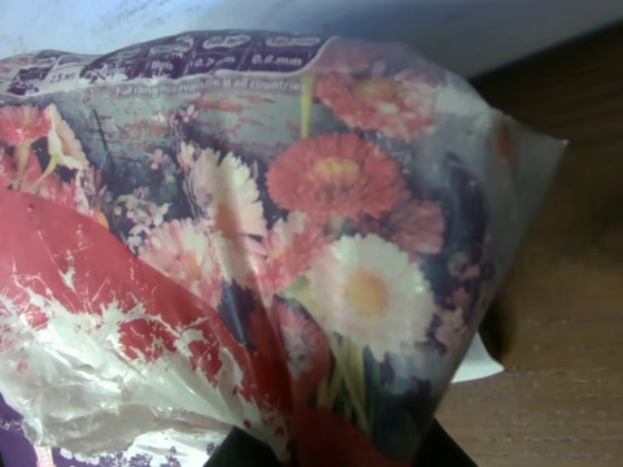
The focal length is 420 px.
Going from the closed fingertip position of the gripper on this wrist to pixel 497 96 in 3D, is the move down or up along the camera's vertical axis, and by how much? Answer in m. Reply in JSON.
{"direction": "up", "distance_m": 0.112}

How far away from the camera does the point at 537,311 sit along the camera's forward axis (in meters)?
0.200

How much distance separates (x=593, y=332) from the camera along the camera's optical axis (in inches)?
7.35

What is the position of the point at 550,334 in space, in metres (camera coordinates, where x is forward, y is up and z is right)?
(0.196, -0.048, 0.113)

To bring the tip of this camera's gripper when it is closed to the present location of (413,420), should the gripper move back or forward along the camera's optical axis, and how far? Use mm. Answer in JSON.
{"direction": "back", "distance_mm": 29}

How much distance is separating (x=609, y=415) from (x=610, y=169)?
0.368 ft

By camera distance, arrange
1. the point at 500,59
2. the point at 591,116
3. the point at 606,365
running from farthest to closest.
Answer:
the point at 500,59
the point at 591,116
the point at 606,365

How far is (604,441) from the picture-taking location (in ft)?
0.578

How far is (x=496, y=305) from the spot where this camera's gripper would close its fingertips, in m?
0.149

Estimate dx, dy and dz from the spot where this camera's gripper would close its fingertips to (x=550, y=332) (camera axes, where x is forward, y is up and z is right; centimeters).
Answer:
(10.1, -1.3, 11.1)

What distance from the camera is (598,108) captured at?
205 mm

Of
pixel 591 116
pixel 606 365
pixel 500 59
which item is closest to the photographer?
pixel 606 365

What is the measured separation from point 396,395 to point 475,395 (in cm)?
16.5

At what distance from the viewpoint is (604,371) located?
0.181 metres

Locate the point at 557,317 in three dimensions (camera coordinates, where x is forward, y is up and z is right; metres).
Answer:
(0.195, -0.040, 0.117)

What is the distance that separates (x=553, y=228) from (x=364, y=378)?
0.581ft

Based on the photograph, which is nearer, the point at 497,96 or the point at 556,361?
the point at 556,361

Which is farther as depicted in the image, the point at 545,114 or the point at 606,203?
the point at 545,114

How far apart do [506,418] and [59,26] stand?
28.1 cm

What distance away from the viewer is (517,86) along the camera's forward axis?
0.754ft

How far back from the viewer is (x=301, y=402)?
70 millimetres

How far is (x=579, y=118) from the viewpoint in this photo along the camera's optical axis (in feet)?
0.685

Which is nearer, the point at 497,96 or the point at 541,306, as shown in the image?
the point at 541,306

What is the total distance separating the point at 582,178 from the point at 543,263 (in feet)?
0.152

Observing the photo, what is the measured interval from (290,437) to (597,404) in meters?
0.182

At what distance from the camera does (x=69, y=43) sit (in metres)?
0.207

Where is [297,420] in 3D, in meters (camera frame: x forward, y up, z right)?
(0.063, -0.028, -0.002)
